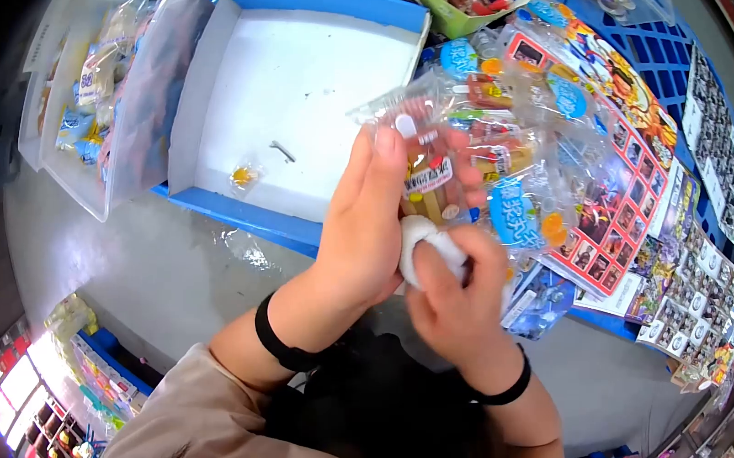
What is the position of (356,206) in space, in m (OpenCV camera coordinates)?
(-0.006, -0.012, 0.147)

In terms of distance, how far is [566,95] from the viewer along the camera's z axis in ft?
0.56

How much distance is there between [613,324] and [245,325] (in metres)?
0.63

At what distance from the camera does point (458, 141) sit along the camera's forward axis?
5.89 inches

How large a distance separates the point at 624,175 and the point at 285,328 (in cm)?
43.7

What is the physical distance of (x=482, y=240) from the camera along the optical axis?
0.16 m

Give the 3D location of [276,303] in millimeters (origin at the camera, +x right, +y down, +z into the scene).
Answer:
(-69, 56, 201)

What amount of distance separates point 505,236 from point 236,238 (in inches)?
19.20

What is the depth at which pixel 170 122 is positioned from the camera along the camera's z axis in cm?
27.1

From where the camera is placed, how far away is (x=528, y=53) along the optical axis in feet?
0.78

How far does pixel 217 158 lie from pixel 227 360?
258 mm

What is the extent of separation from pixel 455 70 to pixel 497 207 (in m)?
0.15

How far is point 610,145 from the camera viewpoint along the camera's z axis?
24.5 centimetres

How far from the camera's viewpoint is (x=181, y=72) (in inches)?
10.09

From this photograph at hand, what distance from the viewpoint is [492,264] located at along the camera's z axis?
0.15 meters

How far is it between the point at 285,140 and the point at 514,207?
26.7 centimetres

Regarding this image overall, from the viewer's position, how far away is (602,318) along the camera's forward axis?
0.37 metres

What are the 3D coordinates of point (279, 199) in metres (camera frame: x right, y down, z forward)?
(-0.111, -0.039, 0.346)
